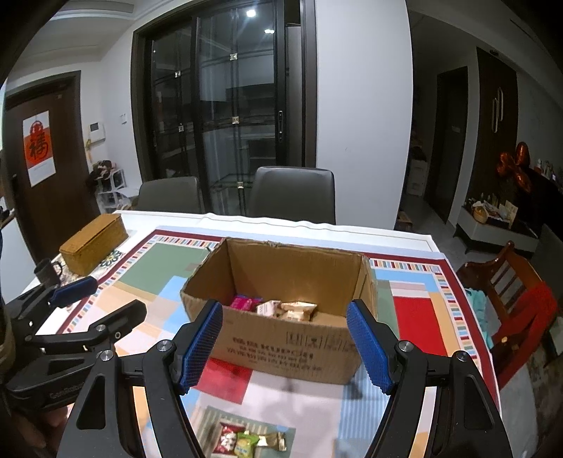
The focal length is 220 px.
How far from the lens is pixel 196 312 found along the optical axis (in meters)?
0.239

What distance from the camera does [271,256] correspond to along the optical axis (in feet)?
1.139

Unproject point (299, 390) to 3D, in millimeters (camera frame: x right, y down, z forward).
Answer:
(22, 220, 270)

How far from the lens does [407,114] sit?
0.985 m

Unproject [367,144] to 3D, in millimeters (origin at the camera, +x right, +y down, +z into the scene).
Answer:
(505, -594, 1158)

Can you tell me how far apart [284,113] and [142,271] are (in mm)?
1247

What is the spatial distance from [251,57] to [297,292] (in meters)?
1.521

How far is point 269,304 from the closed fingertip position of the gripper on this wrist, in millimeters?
243

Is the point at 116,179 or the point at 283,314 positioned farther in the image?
the point at 116,179

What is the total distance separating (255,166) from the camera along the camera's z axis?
1527mm

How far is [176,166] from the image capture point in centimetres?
168.9

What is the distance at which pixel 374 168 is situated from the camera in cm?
122.5

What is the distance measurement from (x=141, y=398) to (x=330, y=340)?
0.319m

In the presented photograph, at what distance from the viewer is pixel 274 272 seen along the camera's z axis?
1.190ft

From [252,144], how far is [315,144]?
0.473 meters

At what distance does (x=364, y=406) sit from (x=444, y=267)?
45.2 centimetres

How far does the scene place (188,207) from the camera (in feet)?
2.839

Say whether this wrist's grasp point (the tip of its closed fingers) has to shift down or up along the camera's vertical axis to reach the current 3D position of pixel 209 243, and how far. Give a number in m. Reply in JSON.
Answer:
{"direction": "up", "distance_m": 0.033}

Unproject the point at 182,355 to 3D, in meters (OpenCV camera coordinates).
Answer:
(-0.040, 0.044, 0.069)

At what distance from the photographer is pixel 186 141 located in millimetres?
1526

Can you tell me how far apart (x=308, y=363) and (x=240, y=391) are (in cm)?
12.2

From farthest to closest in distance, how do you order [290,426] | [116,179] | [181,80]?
1. [116,179]
2. [181,80]
3. [290,426]

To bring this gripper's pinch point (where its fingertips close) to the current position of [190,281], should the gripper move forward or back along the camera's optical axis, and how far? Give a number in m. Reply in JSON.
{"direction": "forward", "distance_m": 0.129}

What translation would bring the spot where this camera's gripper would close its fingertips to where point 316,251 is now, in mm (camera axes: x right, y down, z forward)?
(47, -23, 197)

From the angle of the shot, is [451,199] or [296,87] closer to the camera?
[296,87]

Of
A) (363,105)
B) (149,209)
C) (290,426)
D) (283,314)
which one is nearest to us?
(290,426)

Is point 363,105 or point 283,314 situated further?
point 363,105
